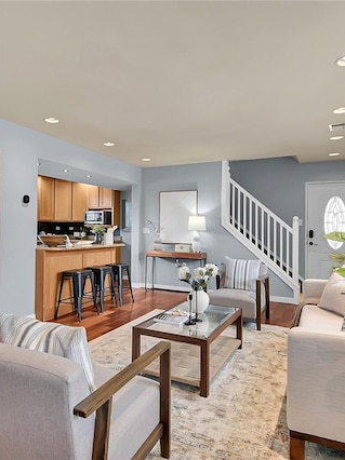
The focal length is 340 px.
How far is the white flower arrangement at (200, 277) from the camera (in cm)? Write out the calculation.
Endpoints: (177, 274), (218, 274)
Real size ≈ 38.1 cm
Size in pixels = 218 − 177 = 41 px
Depth = focal length × real size / size in pixels = 340 × 38.1 / 41 = 316.0 cm
